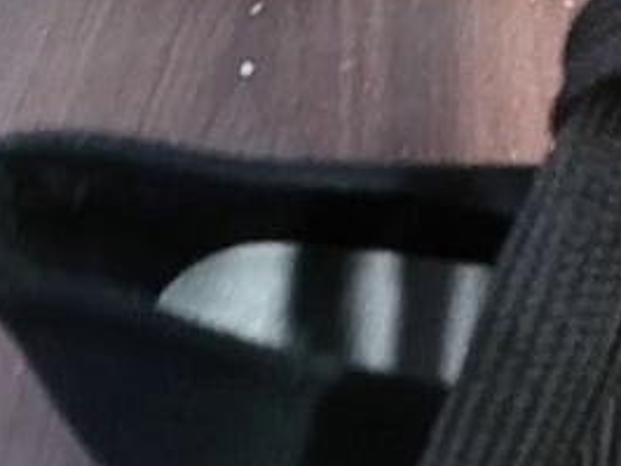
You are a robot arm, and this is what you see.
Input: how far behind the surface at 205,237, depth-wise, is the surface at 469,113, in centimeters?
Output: ~5.9 centimetres
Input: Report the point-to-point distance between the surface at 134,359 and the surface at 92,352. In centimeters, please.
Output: ~0.6 centimetres
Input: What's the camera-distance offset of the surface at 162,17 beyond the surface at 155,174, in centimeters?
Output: ~11.3 centimetres
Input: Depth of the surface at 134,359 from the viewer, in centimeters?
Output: ~9.4 centimetres
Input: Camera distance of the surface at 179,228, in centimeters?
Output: ~11.2 centimetres
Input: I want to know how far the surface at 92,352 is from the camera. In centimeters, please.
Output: ~9.6 centimetres
